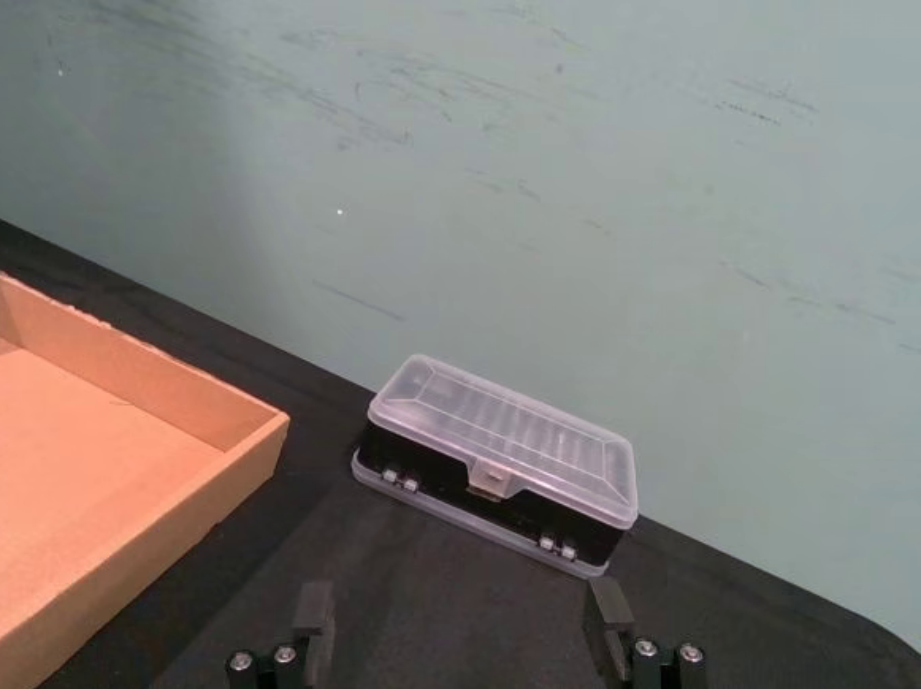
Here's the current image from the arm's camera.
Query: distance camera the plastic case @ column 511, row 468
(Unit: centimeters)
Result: 32.7 centimeters from the camera.
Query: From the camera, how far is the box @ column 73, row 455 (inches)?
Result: Roughly 11.8 inches from the viewpoint.
